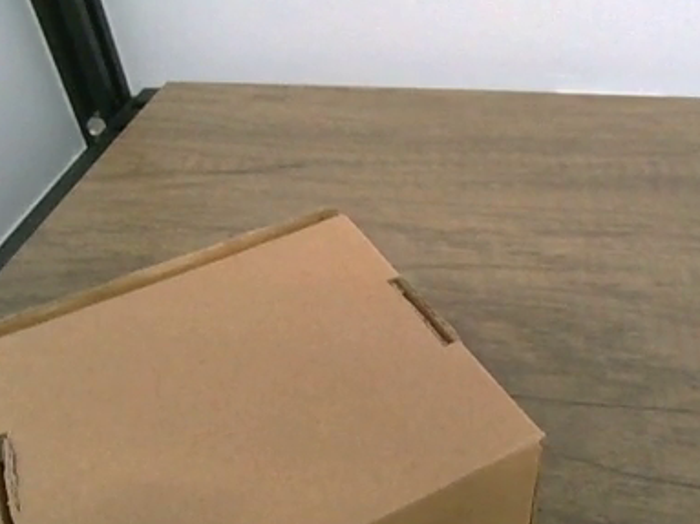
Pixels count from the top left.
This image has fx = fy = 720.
How far is pixel x=562, y=150 from me, looking through this camera?
Answer:
36.6 centimetres.
How far is pixel x=660, y=450 from me, looking through this camera?
Answer:
21.9 centimetres.
How far is pixel x=417, y=167 from me, looking through this camera?
Answer:
36.6 centimetres.
How far is pixel x=74, y=243 from me, looking through this camera?
Answer:
34.1 centimetres.
How far is pixel x=150, y=329 from me, looking through this camera?
Answer:
19.4 centimetres.
How far is pixel x=412, y=136 from me, looking through this camera?
Answer:
39.2 centimetres.
Is the gap between the camera and pixel x=249, y=262 smaller than 10 centimetres? Answer yes or no.
Answer:
No.
